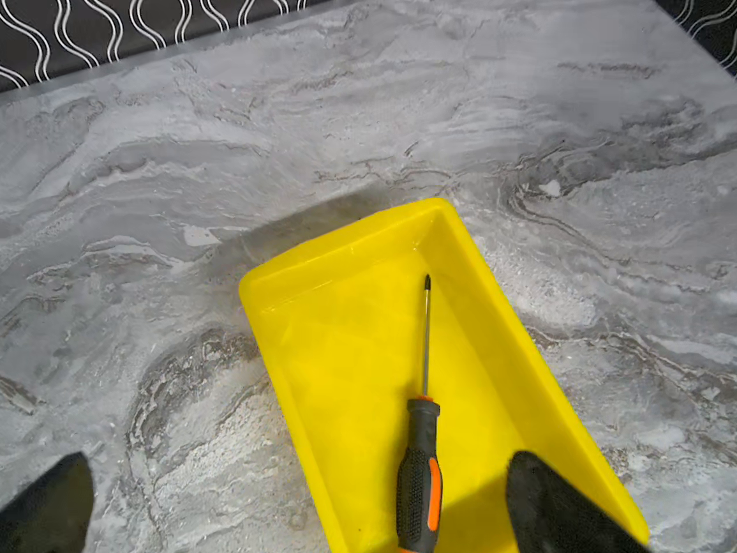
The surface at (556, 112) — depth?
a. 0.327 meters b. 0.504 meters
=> b
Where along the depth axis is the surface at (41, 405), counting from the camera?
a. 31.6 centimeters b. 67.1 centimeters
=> a
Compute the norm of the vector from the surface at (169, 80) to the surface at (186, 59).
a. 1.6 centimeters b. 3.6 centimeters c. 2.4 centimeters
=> b
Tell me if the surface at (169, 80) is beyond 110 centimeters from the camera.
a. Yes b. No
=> b
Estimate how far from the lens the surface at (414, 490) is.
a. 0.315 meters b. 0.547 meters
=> a
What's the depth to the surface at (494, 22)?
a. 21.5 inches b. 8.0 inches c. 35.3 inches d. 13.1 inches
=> a
